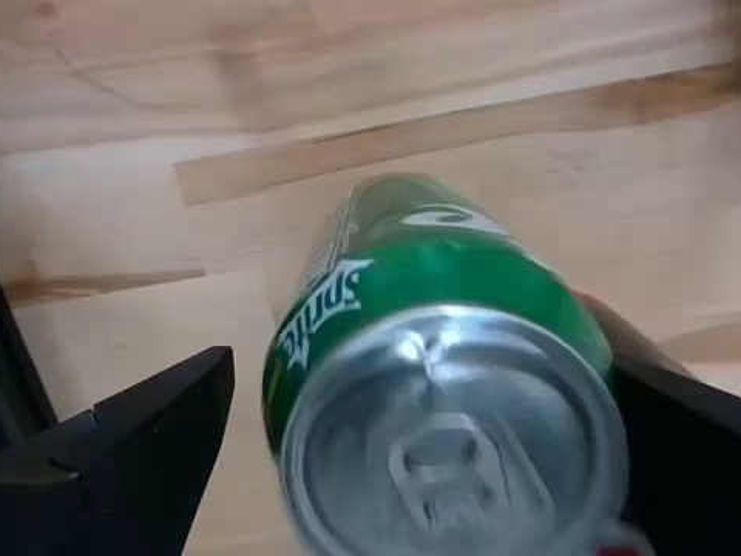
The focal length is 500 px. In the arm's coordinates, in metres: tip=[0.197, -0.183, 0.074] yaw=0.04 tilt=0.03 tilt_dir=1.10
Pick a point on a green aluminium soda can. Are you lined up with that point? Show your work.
Green aluminium soda can: pixel (446, 386)
Where the gripper would land: (410, 369)
Gap right in the image ~ 0.002 m
Gap up in the image ~ 0.015 m (as if seen from straight overhead; perspective puts the point's pixel below the landing spot)
Image right, in the arm's axes = (cos(yaw), sin(yaw)) = (cos(0.04), sin(0.04)) = (0.999, 0.040)
Image up, in the arm's axes = (-sin(yaw), cos(yaw)) = (-0.040, 0.999)
Move = gap right * image right + gap up * image up = 0.002 * (0.999, 0.040) + 0.015 * (-0.040, 0.999) = (0.001, 0.015) m
New position = tip + move = (0.197, -0.183) + (0.001, 0.015) = (0.198, -0.168) m
Length of the move = sqrt(0.001**2 + 0.015**2) = 0.015 m
Lined up (within 0.02 m)? 0.015 < 0.02, so yes
